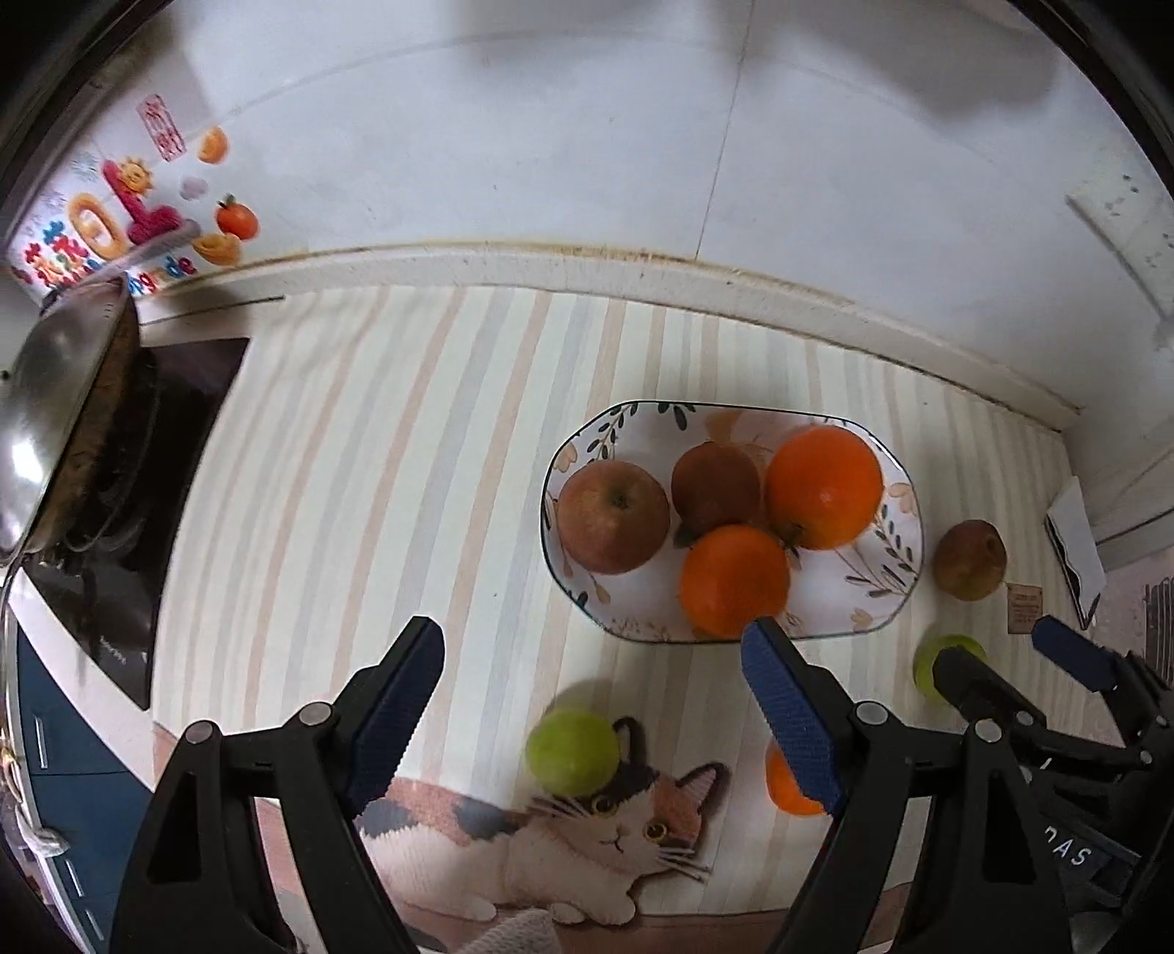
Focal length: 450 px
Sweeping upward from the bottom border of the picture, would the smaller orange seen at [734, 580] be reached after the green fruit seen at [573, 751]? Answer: yes
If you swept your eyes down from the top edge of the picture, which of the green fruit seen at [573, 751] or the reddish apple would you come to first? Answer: the reddish apple
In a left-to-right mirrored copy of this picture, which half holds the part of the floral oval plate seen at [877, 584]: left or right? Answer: left
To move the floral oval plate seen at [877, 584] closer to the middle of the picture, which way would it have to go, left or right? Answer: left
